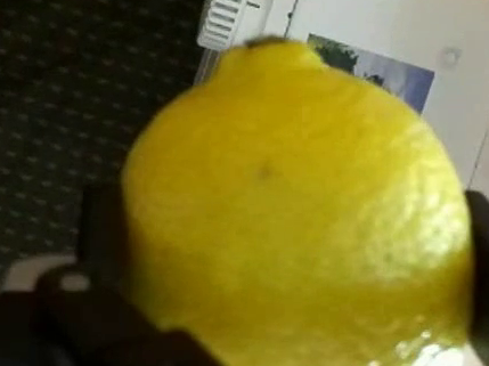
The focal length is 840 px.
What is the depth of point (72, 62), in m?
1.10
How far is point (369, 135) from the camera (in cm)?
14.5
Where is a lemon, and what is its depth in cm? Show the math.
Position in the image: (292, 189)
Edges: (153, 119), (459, 347)
Size in pixels = √((459 - 153)² + (347 - 119)²) = 382 px
True size ≈ 6.6 cm
Distance = focal length × true size / size in pixels = 840 × 6.6 / 382 = 14.5 cm
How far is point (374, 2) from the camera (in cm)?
48.0
